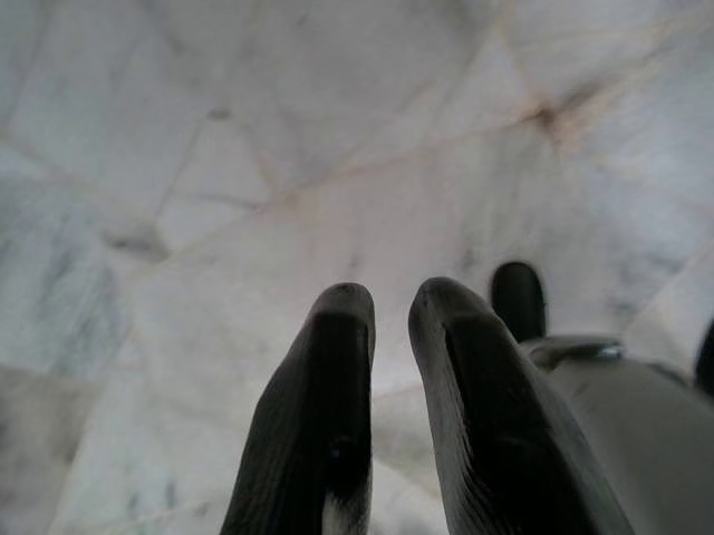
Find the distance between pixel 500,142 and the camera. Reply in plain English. Measured from the camera, pixel 500,142 is 629 millimeters away.
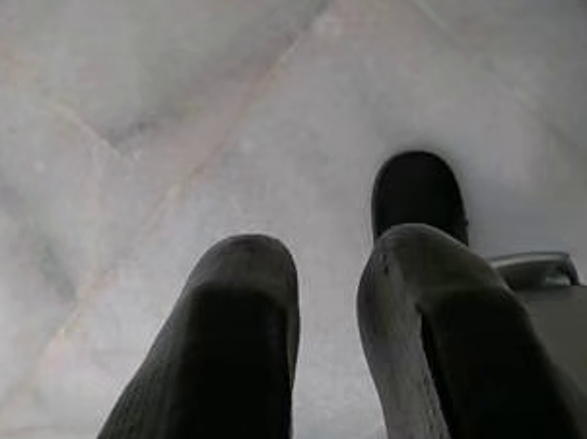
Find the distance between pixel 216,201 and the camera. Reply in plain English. Measured from the camera, pixel 216,201 is 659 millimeters away.
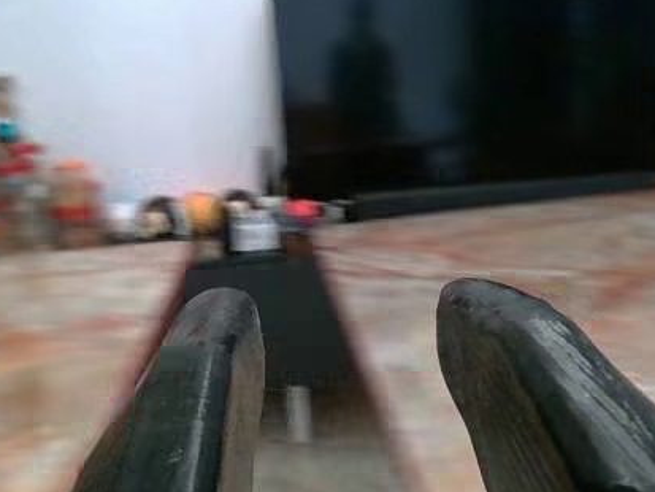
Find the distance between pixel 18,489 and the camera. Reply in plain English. Measured from the camera, pixel 18,489 is 355 millimeters away.
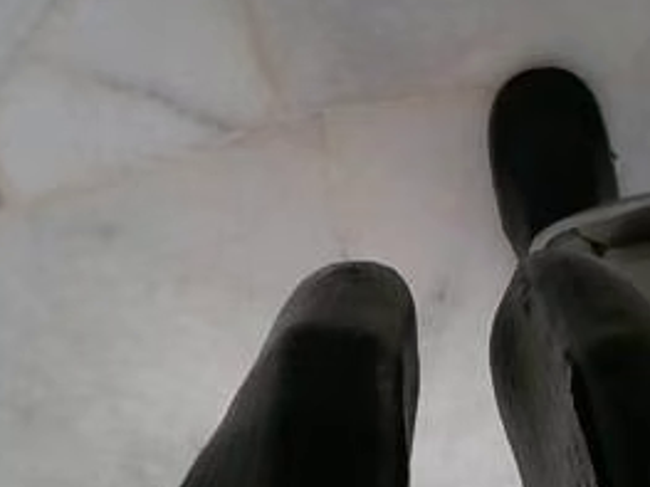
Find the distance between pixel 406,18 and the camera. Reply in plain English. Measured from the camera, pixel 406,18 is 625 millimeters away.
